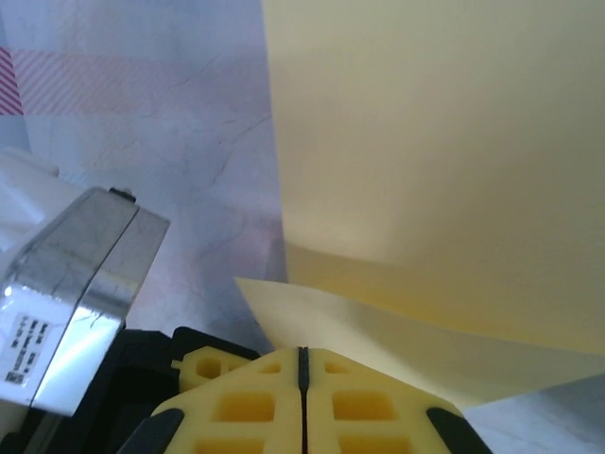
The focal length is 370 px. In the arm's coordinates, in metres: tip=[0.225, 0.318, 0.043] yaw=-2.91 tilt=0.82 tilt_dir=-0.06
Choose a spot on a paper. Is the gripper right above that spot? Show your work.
Paper: at (440, 131)
Where the gripper would land: (380, 322)
Error right in the image ~ 0.015 m
Error up in the image ~ 0.057 m
Image right, in the arm's axes = (cos(yaw), sin(yaw)) = (cos(-2.91), sin(-2.91)) = (-0.973, -0.230)
Image up, in the arm's axes = (-sin(yaw), cos(yaw)) = (0.230, -0.973)
Move = error right * image right + error up * image up = 0.015 * (-0.973, -0.230) + 0.057 * (0.230, -0.973) = (-0.001, -0.059) m
Goal = tip + move = (0.225, 0.318) + (-0.001, -0.059) = (0.224, 0.259) m
Length of the move = sqrt((-0.001)**2 + (-0.059)**2) = 0.059 m
Lined up (within 0.02 m)? 0.059 >= 0.02, so no
